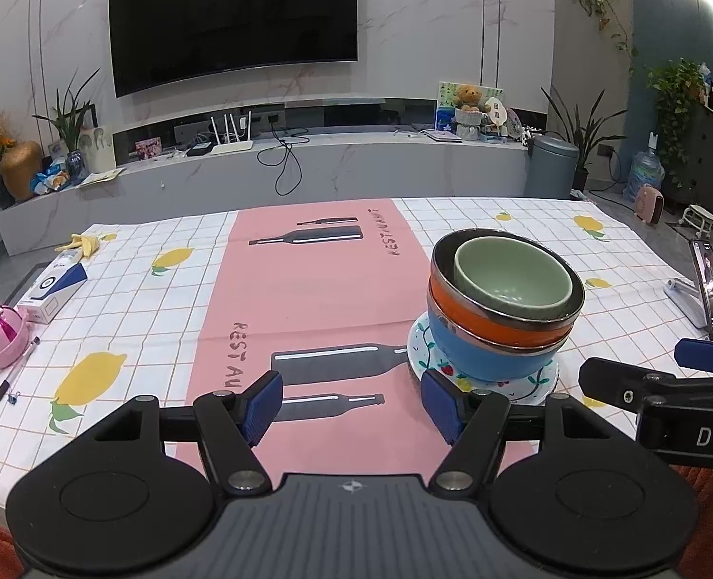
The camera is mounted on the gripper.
What depth would a depth sensor at the camera report for the small box at x=56, y=287, in centimeters? Answer in JSON.
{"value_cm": 38.0}
Which sits in front relative to the camera, the spot at pixel x=281, y=445 or the banana peel at x=82, y=244? Answer in JSON.
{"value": "spot at pixel x=281, y=445"}
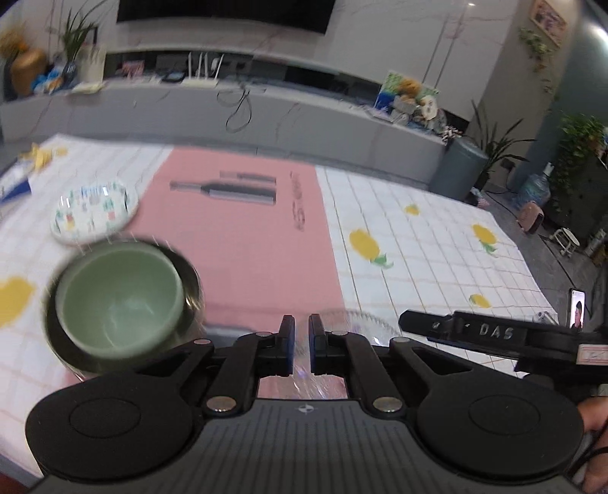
What depth would a depth sensor at the camera report for the pink mat at x=236, y=243, in centimeters? Answer in JSON.
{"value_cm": 35.4}
Which sits in front relative to the camera, the larger dark bowl at x=190, y=281 or the spot at pixel x=376, y=300? Answer in JSON.
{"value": "larger dark bowl at x=190, y=281"}
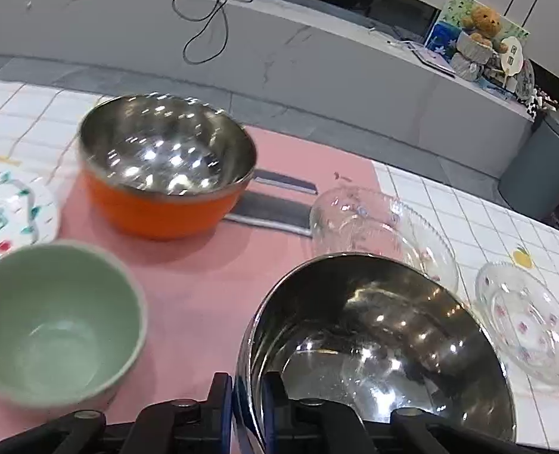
What depth would a depth sensor at the camera report for the steel bowl at x=375, y=350, in centimeters? Answer in JSON.
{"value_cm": 19.7}
Which sits in front relative to the camera, the spot at pixel x=409, y=394 or the spot at pixel x=272, y=238? Answer in JSON.
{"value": "spot at pixel x=409, y=394"}
